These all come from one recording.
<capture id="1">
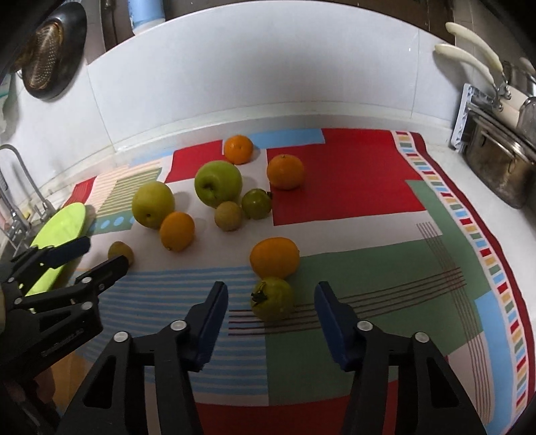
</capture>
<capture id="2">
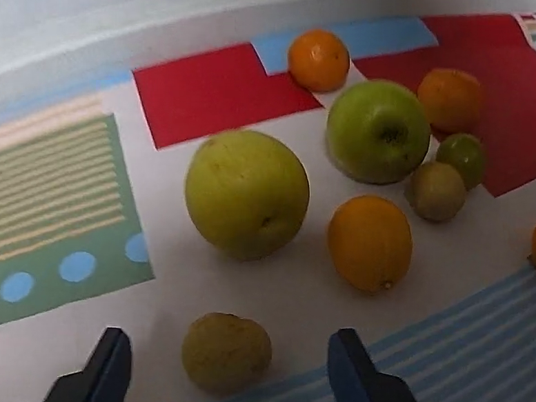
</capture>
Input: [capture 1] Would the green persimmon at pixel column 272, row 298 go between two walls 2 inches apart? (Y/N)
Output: Y
